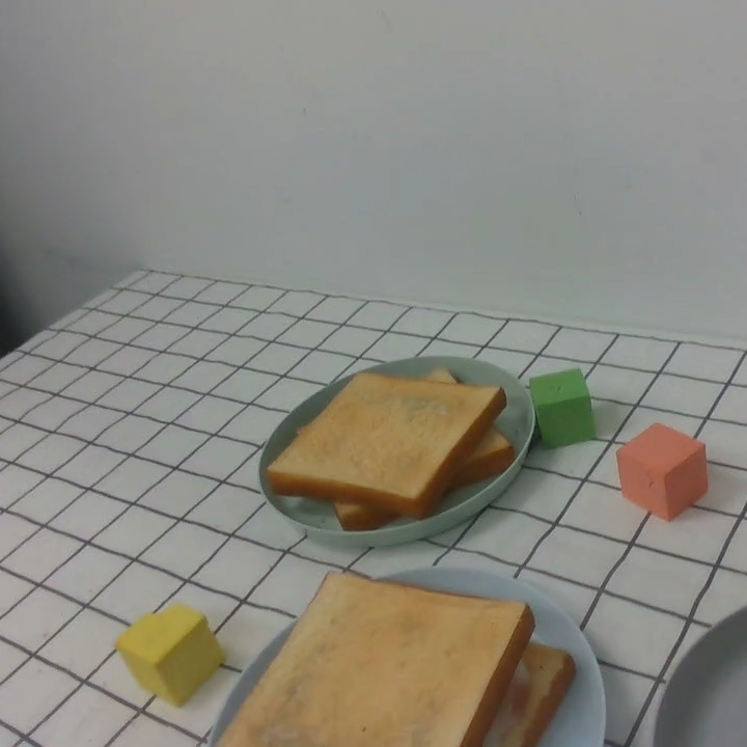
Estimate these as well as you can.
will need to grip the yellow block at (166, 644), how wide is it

4.9 centimeters

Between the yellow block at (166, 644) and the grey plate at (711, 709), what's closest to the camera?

The grey plate

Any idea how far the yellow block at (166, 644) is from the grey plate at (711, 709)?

27.0 centimeters

